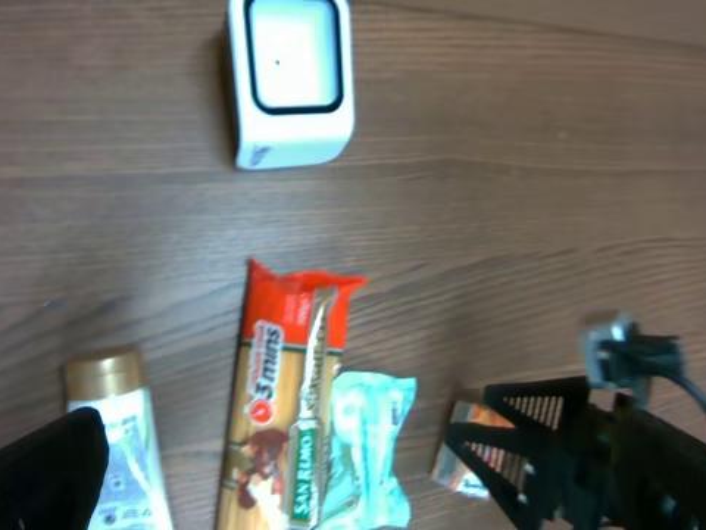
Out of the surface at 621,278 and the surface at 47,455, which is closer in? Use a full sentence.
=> Measured from the camera, the closer of the surface at 621,278 and the surface at 47,455 is the surface at 47,455.
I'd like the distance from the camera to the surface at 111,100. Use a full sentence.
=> The estimated depth of the surface at 111,100 from the camera is 37 cm.
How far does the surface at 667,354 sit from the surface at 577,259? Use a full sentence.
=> The Euclidean distance from the surface at 577,259 to the surface at 667,354 measures 27 cm.
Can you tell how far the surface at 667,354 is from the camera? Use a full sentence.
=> The camera is separated from the surface at 667,354 by 27 cm.
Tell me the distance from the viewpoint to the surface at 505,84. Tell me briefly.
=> The surface at 505,84 is at a depth of 52 cm.
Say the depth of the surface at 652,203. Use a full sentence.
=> From the viewpoint of this photo, the surface at 652,203 is 58 cm away.
